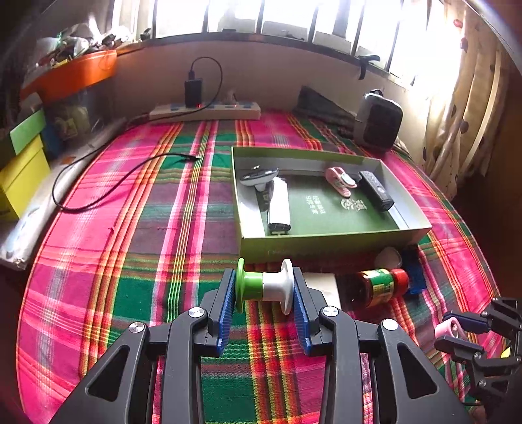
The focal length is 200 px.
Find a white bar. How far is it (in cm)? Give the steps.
Location: (279, 205)
Opposite edges: (269, 206), (289, 205)
Size in pixels = sqrt((289 - 269)^2 + (206 - 205)^2) = 20 px
Real size ≈ 2.2 cm
Distance from the camera = focal length * real size / size in pixels = 200 * 2.2 / 20 = 22.0 cm
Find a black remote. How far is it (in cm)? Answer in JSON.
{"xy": [375, 191], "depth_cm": 23.7}
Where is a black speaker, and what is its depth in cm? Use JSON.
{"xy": [378, 122], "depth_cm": 35.2}
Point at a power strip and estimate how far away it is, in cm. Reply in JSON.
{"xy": [206, 113], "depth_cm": 38.5}
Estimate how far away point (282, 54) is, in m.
0.389
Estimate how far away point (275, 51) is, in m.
0.381
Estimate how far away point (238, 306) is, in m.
0.106
